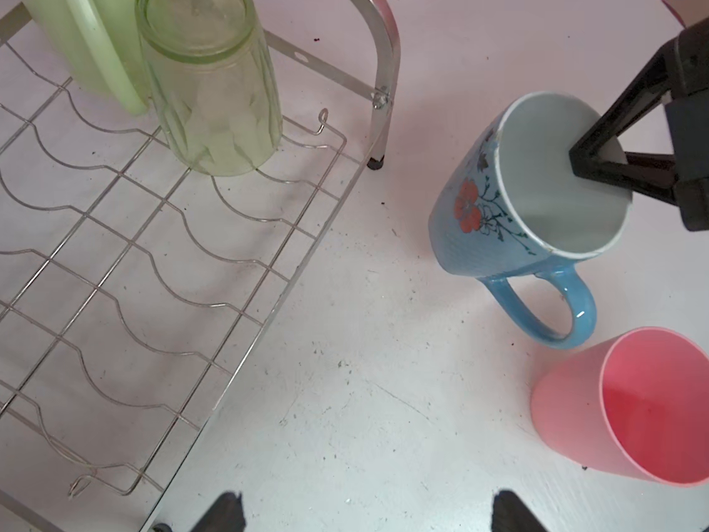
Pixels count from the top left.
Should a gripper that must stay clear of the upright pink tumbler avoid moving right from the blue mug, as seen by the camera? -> yes
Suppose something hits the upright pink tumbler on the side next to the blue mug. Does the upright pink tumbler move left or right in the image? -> right
